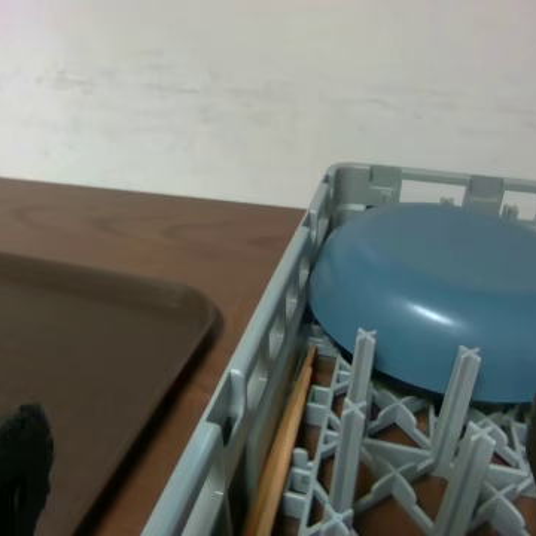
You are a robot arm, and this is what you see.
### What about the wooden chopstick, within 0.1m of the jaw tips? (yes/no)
No

